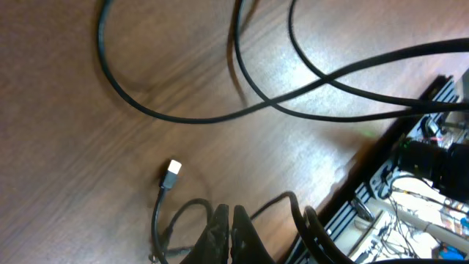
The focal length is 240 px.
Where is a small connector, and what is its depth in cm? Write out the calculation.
Pixel: (170, 178)
Edges: (164, 188), (178, 162)
Apparent span = sqrt((178 - 164)**2 + (188 - 162)**2) = 30 px
Real span ~ 3.3 cm
Depth = focal length * real span / apparent span = 240 * 3.3 / 30 = 26.4 cm
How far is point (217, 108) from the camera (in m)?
0.281
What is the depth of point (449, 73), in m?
0.522
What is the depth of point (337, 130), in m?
0.392
